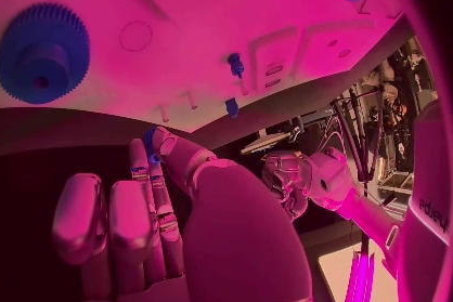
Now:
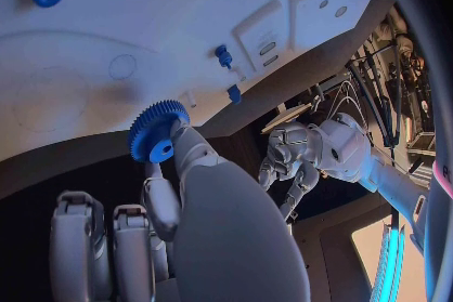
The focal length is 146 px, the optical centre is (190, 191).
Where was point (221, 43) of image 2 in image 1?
[236, 51]
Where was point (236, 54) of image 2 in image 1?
[246, 67]
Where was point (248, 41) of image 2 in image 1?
[261, 58]
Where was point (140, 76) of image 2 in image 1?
[152, 56]
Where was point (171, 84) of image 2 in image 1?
[178, 78]
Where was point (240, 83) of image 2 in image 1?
[240, 97]
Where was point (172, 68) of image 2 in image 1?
[185, 60]
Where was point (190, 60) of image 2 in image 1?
[204, 57]
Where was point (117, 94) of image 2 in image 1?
[122, 69]
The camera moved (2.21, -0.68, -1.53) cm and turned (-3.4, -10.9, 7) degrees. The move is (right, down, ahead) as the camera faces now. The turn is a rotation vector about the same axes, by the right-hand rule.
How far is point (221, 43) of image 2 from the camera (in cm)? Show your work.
Match in image 1: (236, 51)
Lens distortion: too large to triangulate
Depth by eye ≈ 11.7 cm
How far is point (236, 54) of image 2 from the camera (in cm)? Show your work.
Match in image 1: (246, 67)
Lens distortion: too large to triangulate
Depth by eye ≈ 14.0 cm
